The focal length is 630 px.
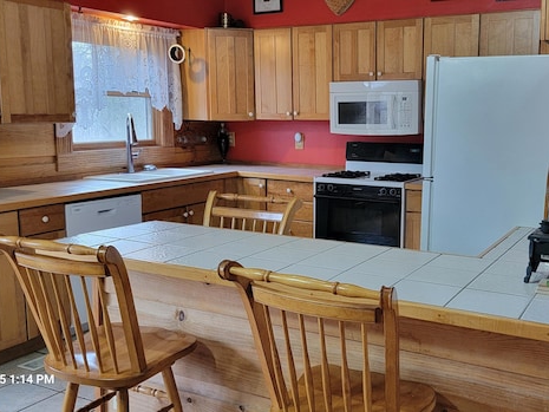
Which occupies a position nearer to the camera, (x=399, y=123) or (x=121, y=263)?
(x=121, y=263)

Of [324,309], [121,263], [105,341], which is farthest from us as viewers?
[105,341]

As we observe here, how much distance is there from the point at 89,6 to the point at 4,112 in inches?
41.4

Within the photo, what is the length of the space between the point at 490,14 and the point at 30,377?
346cm

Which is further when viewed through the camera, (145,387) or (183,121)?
(183,121)

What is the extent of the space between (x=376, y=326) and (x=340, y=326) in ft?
1.33

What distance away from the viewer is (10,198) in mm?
3304

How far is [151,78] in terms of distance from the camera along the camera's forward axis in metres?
4.78

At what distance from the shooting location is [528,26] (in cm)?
395

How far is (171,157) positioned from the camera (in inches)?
202

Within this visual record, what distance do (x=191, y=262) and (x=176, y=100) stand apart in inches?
130

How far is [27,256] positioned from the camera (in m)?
1.74

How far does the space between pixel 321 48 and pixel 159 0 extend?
125 cm

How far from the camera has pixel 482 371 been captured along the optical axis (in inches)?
62.0

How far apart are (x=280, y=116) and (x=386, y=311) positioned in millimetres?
3814

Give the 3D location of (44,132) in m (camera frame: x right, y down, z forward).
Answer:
(-1.50, -0.48, 4.07)

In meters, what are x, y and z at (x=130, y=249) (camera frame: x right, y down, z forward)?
(-0.49, 0.15, 2.12)

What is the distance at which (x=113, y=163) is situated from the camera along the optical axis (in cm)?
461

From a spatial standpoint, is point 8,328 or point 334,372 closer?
point 334,372

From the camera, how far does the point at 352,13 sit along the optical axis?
15.7 ft

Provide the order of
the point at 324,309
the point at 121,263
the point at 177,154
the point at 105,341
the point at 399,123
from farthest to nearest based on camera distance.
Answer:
1. the point at 177,154
2. the point at 399,123
3. the point at 105,341
4. the point at 121,263
5. the point at 324,309

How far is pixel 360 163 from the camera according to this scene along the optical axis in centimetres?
484

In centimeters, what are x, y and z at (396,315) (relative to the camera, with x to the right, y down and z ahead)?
(24, 22, 125)
